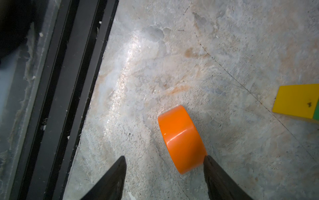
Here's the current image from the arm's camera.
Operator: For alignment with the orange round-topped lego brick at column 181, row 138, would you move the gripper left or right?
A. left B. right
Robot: B
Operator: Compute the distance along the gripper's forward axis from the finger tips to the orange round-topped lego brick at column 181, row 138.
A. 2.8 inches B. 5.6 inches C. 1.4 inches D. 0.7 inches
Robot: D
